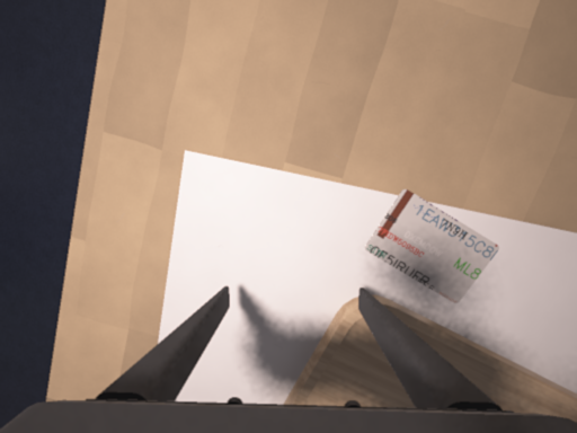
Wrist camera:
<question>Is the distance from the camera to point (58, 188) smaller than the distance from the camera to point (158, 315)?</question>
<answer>Nope</answer>
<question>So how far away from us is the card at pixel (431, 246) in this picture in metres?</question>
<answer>0.148 m</answer>
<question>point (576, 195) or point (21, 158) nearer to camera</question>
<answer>Point (576, 195)</answer>
